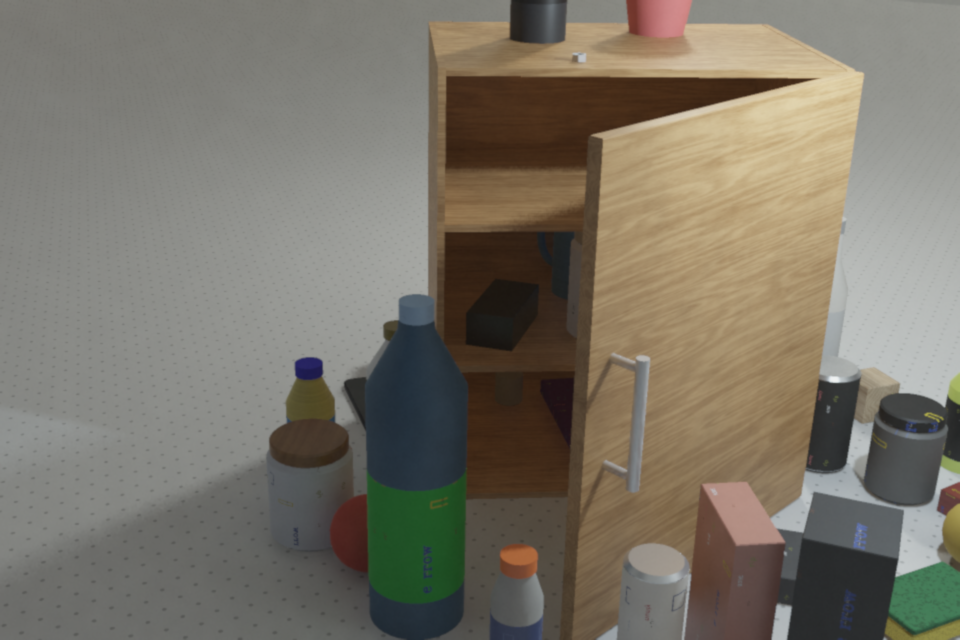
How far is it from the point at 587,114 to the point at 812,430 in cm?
45.1

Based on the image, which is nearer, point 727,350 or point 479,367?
point 727,350

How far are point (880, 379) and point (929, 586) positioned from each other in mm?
406

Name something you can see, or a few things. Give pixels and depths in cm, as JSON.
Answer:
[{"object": "jar", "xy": [906, 449], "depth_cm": 124.0}]

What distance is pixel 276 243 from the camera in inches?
79.61

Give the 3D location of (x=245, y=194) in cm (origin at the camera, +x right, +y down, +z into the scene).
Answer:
(-46.1, -24.7, 228.5)

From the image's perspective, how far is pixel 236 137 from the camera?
2697 millimetres

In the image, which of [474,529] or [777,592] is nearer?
[777,592]

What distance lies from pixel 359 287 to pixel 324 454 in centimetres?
73.4

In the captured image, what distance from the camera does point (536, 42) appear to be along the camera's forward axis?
1.211 metres

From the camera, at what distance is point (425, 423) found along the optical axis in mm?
959

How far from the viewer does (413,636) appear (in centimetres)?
104.2

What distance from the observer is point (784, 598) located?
110.0 centimetres

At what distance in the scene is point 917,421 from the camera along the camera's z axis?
1229mm

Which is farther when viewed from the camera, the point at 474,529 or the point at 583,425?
the point at 474,529

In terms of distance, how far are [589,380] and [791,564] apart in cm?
34.1

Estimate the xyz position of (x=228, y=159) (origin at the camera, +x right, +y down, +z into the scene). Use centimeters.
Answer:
(-54.5, -34.8, 252.0)

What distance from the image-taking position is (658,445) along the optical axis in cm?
102.6
